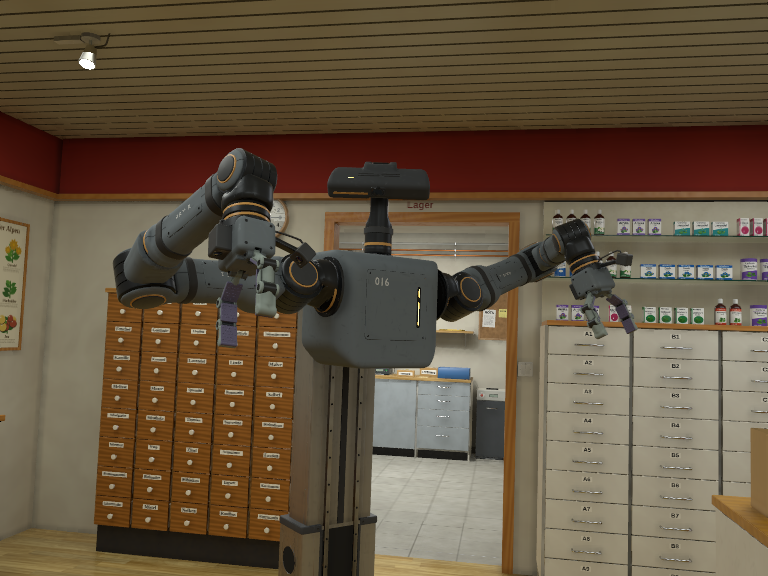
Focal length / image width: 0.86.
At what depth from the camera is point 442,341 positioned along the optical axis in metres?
8.041

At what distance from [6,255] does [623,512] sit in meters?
3.903

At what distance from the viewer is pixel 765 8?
248.8 centimetres

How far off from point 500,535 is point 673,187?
8.495 feet

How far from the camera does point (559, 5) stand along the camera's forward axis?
99.14 inches

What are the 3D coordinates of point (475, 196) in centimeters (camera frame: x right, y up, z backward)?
(55.4, 55.4, -401.7)

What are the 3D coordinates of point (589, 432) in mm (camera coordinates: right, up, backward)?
(1056, -742, -3405)

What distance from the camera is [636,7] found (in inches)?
98.95

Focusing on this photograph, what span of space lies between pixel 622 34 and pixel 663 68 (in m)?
0.448

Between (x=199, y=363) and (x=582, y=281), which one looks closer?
(x=582, y=281)

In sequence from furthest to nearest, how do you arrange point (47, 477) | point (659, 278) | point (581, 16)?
point (47, 477) → point (659, 278) → point (581, 16)

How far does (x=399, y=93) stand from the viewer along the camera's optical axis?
11.456ft

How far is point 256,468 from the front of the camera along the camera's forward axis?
3836 mm

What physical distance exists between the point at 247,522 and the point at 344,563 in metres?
2.533

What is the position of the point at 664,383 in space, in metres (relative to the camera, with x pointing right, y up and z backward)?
(1.437, -0.489, -3.396)

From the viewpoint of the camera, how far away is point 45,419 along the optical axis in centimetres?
447.5

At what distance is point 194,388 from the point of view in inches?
155.04

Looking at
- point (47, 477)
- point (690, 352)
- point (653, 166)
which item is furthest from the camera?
point (47, 477)

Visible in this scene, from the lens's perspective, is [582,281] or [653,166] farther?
[653,166]

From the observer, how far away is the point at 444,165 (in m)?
4.084

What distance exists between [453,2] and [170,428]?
111.91 inches

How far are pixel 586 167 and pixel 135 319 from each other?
9.401 ft

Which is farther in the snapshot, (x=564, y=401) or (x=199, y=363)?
(x=199, y=363)
